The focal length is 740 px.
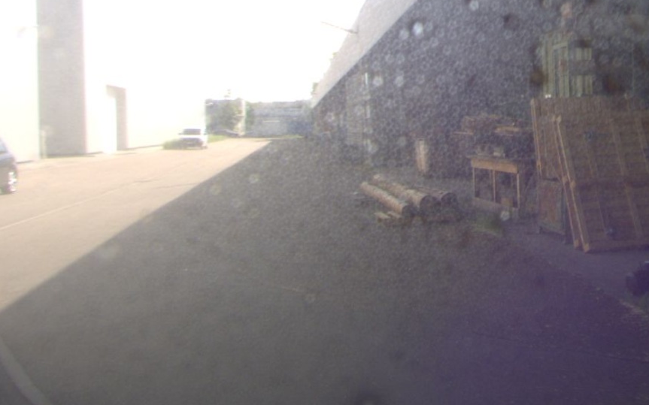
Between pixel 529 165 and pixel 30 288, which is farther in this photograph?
pixel 529 165

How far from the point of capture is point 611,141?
25.9ft

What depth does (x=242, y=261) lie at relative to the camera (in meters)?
8.69

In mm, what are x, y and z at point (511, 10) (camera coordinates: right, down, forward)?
(6393, -6321, 24346)

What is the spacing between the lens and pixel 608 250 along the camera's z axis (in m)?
7.51

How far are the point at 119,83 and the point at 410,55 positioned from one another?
78.0 ft

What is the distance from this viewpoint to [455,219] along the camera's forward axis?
1074 cm

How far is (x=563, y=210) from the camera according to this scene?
812cm

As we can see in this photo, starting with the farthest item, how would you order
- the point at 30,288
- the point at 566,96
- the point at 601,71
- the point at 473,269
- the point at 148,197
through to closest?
the point at 148,197
the point at 566,96
the point at 601,71
the point at 30,288
the point at 473,269

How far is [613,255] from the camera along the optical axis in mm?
7278

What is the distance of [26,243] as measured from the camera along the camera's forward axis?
38.6 ft

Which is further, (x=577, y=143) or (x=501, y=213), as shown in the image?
(x=501, y=213)

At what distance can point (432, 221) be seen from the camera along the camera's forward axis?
10.7m

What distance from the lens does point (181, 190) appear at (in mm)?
19884

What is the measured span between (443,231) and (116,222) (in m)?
5.98

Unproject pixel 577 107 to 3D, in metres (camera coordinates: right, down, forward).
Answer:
(3.42, -1.23, 9.54)

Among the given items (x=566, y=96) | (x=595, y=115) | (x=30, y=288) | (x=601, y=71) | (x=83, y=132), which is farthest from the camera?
(x=83, y=132)

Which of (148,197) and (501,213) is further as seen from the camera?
(148,197)

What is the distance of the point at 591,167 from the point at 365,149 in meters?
20.7

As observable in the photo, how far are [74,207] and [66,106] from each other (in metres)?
31.6

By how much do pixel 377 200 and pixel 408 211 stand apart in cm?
380

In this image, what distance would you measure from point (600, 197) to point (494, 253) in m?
1.31

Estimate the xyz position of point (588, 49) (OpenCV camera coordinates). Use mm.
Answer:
(3988, -2218, 10565)
